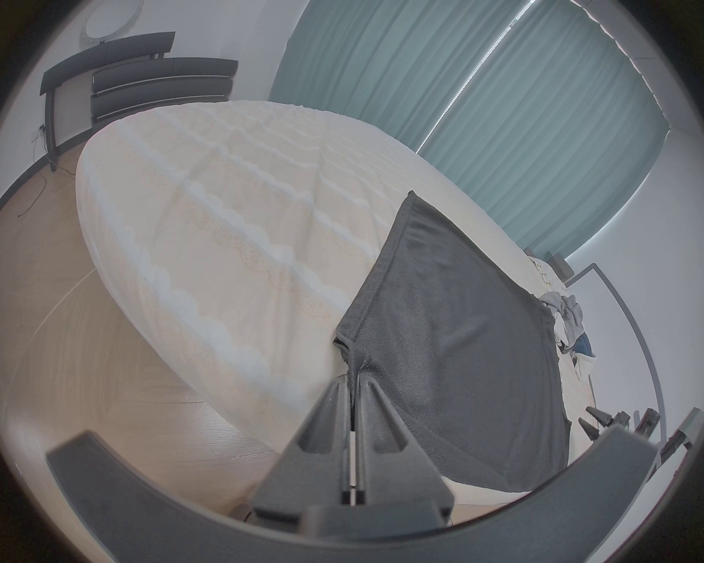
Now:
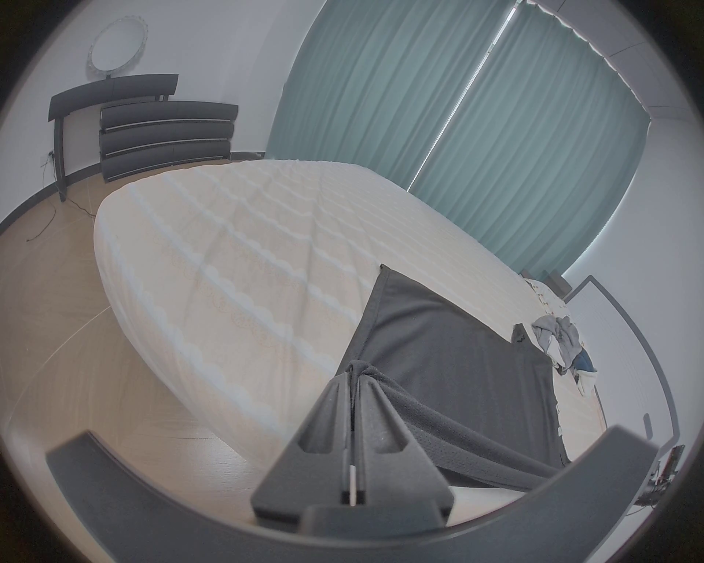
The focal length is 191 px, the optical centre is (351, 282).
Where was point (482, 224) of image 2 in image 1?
[490, 197]
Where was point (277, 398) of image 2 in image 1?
[268, 339]
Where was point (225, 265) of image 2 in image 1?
[213, 182]
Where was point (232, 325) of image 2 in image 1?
[214, 243]
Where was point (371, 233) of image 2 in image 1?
[382, 177]
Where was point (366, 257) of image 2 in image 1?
[379, 196]
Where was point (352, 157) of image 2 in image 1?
[359, 115]
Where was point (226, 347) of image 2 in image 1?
[203, 268]
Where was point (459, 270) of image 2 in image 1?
[471, 231]
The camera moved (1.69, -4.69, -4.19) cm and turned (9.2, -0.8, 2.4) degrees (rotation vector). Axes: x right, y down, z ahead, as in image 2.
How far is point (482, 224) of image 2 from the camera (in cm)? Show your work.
In image 1: (490, 197)
Lens distortion: too large to triangulate
Depth ≈ 140.1 cm
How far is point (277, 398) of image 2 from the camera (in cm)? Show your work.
In image 1: (268, 339)
Lens distortion: too large to triangulate
Depth ≈ 14.2 cm
